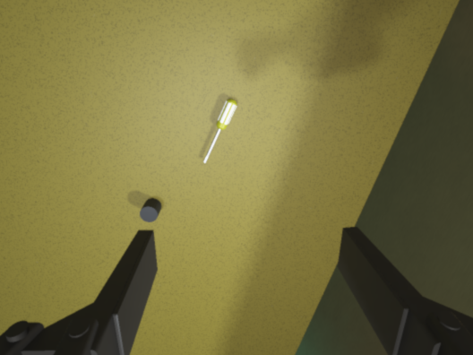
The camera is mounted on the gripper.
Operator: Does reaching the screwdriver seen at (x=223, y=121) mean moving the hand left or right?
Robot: Left.
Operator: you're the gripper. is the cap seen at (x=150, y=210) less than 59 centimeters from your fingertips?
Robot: Yes.
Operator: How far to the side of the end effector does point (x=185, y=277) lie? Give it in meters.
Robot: 0.078 meters left.
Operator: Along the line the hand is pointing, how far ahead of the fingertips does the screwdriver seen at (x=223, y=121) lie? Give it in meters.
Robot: 0.265 meters.
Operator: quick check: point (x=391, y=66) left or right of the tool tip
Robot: Right.
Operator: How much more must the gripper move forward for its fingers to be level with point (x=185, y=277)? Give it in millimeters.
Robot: 286 millimeters.
